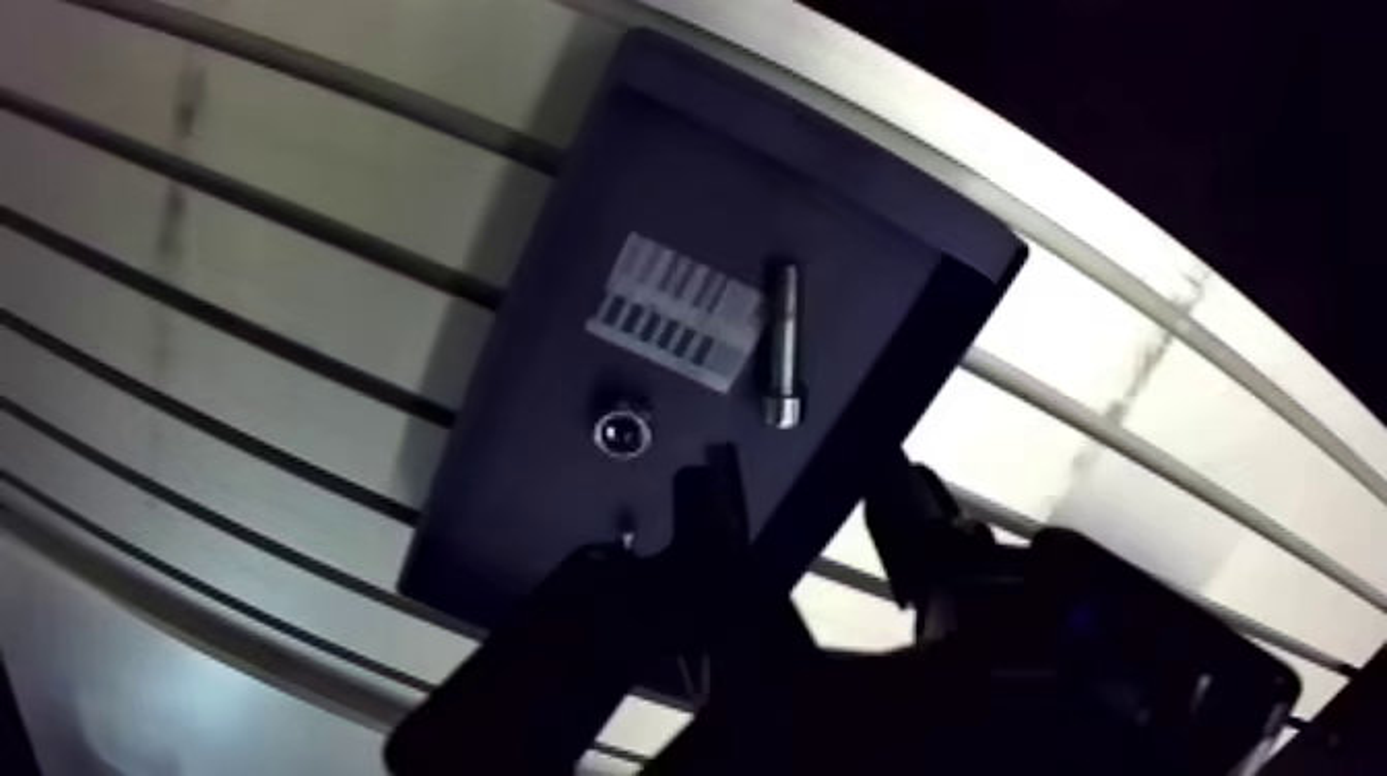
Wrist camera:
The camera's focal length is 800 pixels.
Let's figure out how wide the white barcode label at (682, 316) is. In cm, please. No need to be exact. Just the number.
3
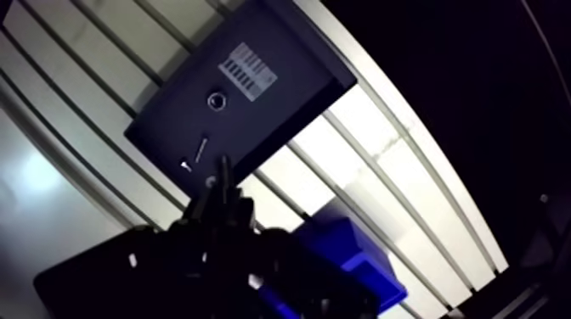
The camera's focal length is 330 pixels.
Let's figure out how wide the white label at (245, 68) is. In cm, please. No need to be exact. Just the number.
4
